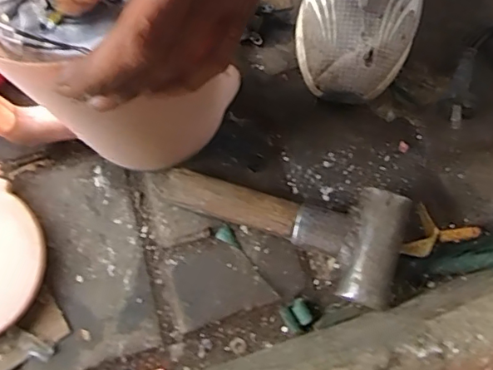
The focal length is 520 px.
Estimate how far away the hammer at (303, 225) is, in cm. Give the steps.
Edges: (155, 187), (402, 242)
Real span parallel to the image plane ≈ 20.3 cm
Apparent span = √((402 - 155)² + (242 - 187)²) = 253 px
Distance = focal length × real span / apparent span = 520 × 20.3 / 253 = 41.7 cm
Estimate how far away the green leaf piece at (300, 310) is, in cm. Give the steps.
Edges: (295, 299), (309, 325)
Real span parallel to the image plane ≈ 2.3 cm
Apparent span = √((309 - 295)² + (325 - 299)²) = 30 px
Distance = focal length × real span / apparent span = 520 × 2.3 / 30 = 39.9 cm
